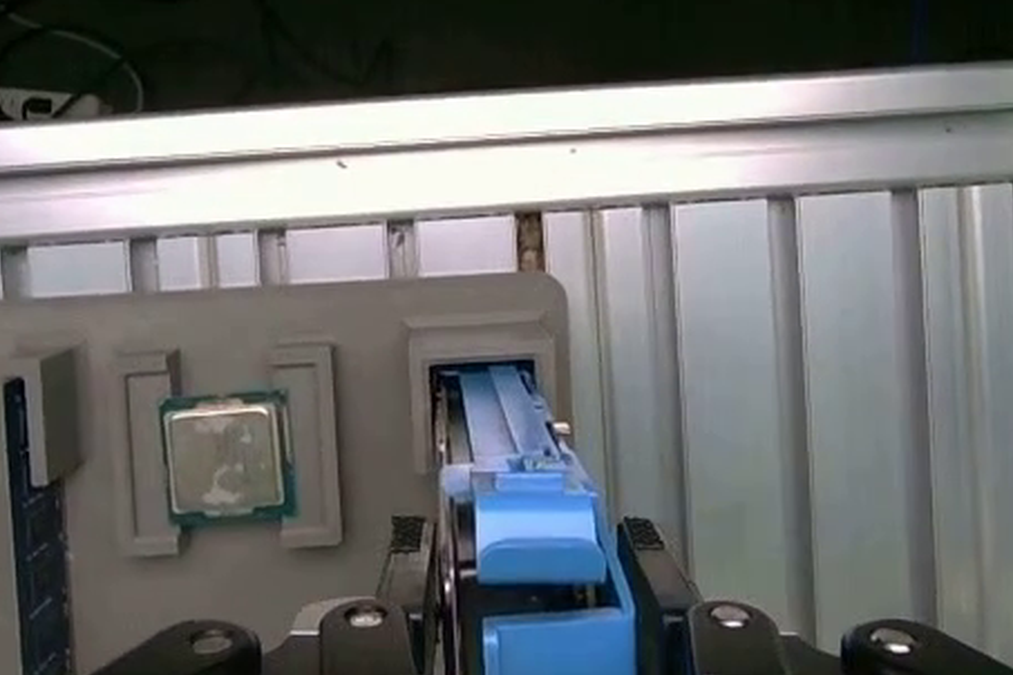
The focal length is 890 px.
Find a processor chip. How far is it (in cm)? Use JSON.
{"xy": [224, 441], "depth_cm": 25.4}
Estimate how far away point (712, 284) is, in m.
0.278
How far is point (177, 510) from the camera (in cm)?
25.6
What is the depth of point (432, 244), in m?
0.276
